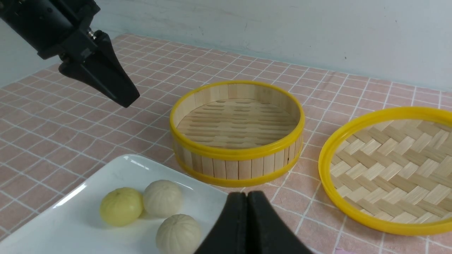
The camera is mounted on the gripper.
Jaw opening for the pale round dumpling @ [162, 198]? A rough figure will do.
~5 centimeters

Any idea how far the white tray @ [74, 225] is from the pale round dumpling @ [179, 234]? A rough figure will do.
~16 centimeters

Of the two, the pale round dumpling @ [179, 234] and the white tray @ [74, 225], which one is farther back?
The white tray

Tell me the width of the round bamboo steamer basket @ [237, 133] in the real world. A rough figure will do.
~20 centimeters

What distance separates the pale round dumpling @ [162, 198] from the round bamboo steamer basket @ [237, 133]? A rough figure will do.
~18 centimeters

